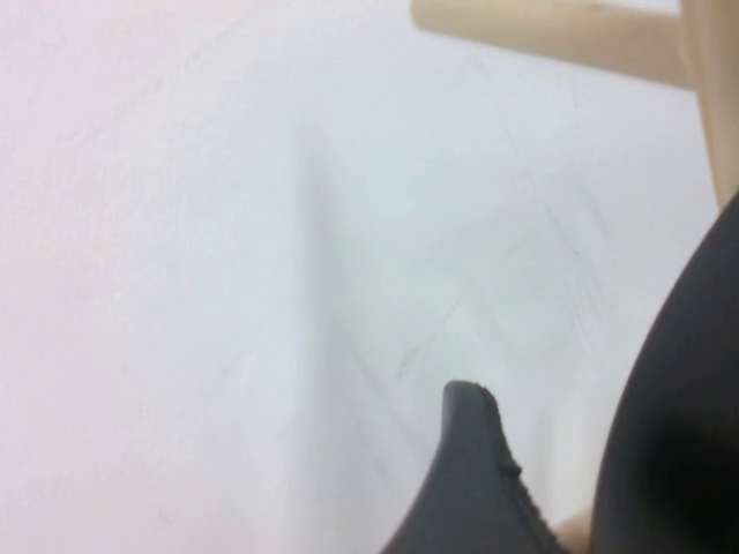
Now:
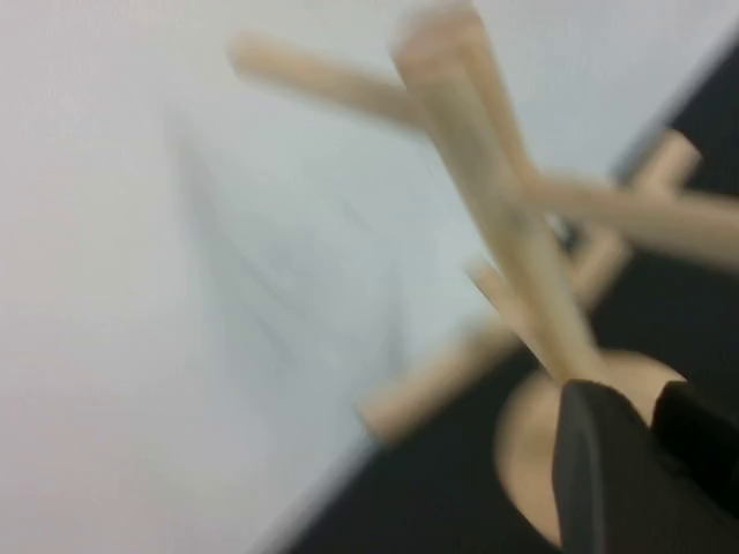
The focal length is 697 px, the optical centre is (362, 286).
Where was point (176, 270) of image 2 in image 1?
[307, 413]
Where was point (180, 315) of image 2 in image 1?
[304, 471]
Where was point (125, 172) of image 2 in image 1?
[270, 294]
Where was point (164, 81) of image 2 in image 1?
[325, 203]
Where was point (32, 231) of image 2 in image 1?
[163, 348]
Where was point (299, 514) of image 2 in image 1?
out of view
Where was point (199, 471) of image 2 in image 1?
out of view
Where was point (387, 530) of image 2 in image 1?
out of view
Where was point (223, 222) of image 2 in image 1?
[367, 362]
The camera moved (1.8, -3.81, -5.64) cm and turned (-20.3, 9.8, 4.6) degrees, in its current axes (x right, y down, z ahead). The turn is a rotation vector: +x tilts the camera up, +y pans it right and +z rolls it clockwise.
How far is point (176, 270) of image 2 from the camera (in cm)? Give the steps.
Same point in image 1: (307, 413)
Lens distortion: small
Corrected for the turn = (307, 413) rotated by (20.3, -9.8, -4.6) degrees = (184, 172)
Shift in y = 172 − 270 = -98 px
Pixels from centre = 172 − 286 = -114 px
Depth = (focal length × move down − pixels from centre × move ahead) / shift = (697 × (-3.81) − (-114) × (-5.64)) / (-98) = (-2655.57 − 642.96) / (-98) = -3298.53 / (-98) = 33.7 cm
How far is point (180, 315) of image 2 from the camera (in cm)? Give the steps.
Same point in image 1: (304, 471)
Lens distortion: small
Corrected for the turn = (304, 471) rotated by (20.3, -9.8, -4.6) degrees = (189, 230)
Shift in y = 230 − 315 = -85 px
Pixels from centre = 230 − 286 = -56 px
Depth = (focal length × move down − pixels from centre × move ahead) / shift = (697 × (-3.81) − (-56) × (-5.64)) / (-85) = (-2655.57 − 315.84) / (-85) = -2971.41 / (-85) = 35.0 cm
